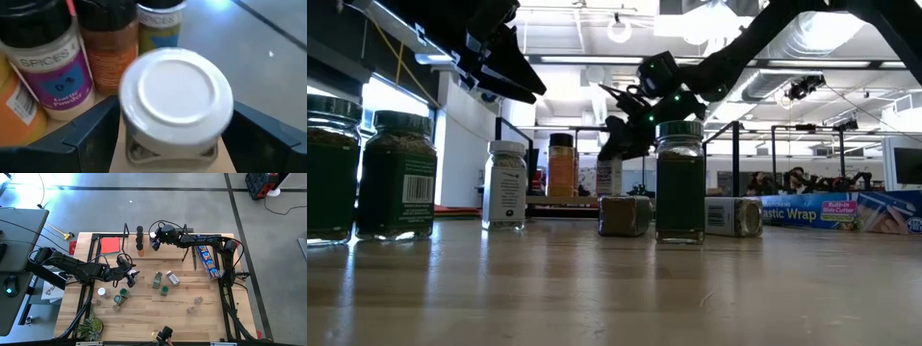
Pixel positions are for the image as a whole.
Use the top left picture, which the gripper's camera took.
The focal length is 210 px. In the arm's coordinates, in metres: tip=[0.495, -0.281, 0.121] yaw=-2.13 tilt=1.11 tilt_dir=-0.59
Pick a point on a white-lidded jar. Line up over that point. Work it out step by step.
White-lidded jar: pixel (175, 109)
Where the gripper would land: (169, 103)
Error right in the picture ≈ -0.003 m
Error up in the picture ≈ -0.020 m
Picture right, in the arm's axes = (cos(yaw), sin(yaw)) = (cos(-2.13), sin(-2.13)) = (-0.531, -0.848)
Picture up, in the arm's axes = (-sin(yaw), cos(yaw)) = (0.848, -0.531)
Move = error right · picture right + error up · picture up = -0.003 · (-0.531, -0.848) + (-0.020) · (0.848, -0.531) = (-0.015, 0.013) m
Goal = tip + move = (0.495, -0.281) + (-0.015, 0.013) = (0.480, -0.268) m
Distance to move = √((-0.015)² + 0.013²) = 0.01985 m
Lined up already (within 0.02 m)? 0.01985 < 0.02, so yes
